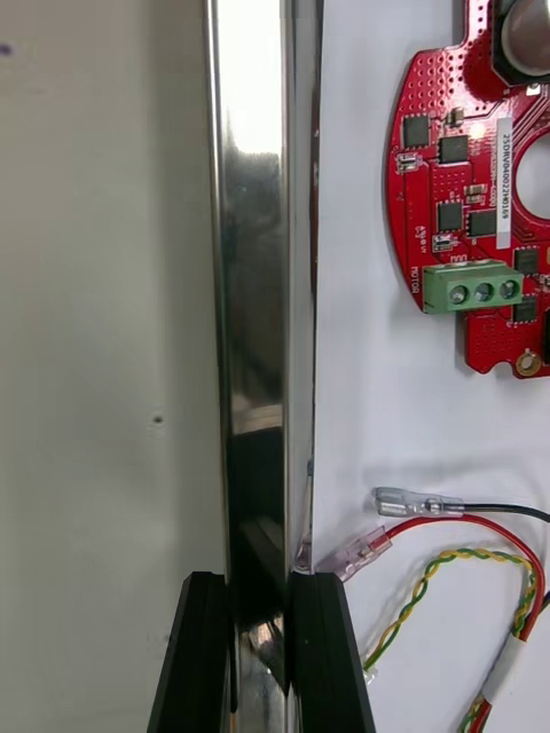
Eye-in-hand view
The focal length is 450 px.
How far does the camera sit from the spot at pixel column 519, row 701? Tell me briefly.
Answer: 14.4 cm from the camera.
Depth of the spot at pixel column 331, row 503 from the viewer? Tell me briefly.
Answer: About 12.0 cm.
Roughly how far is the spot at pixel column 519, row 701 from the spot at pixel column 331, row 503 in the actual scene? Tell me briefly.
Answer: It comes to 9.9 cm.
